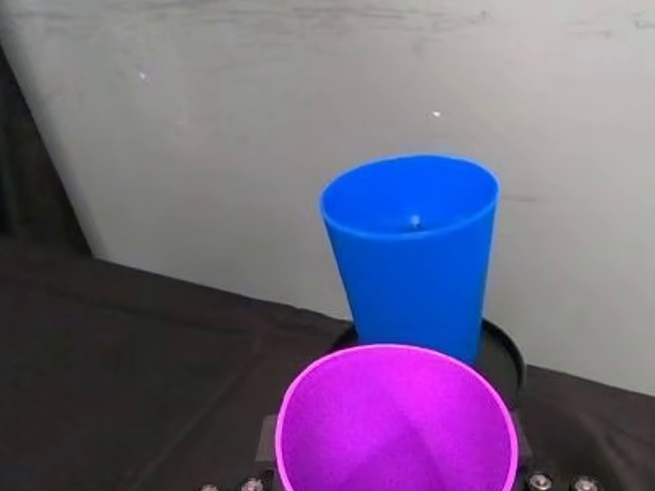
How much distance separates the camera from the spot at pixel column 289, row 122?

76.1 cm

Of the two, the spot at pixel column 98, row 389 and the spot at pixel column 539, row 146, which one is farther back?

the spot at pixel column 539, row 146

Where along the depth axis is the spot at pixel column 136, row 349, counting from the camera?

45.4 cm

